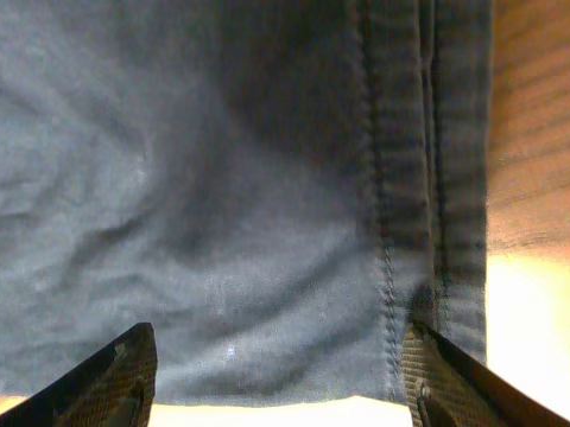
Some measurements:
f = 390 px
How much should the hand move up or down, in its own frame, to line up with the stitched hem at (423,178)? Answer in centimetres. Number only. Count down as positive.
-4.0
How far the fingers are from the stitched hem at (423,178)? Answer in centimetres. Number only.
5.6
